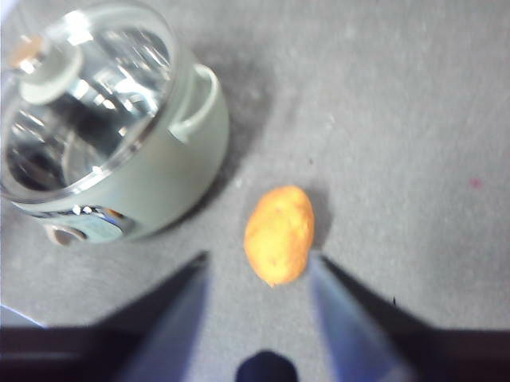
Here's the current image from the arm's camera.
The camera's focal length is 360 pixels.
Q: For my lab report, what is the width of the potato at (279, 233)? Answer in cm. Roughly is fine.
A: ~7 cm
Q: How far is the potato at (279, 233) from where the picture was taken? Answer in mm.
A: ~320 mm
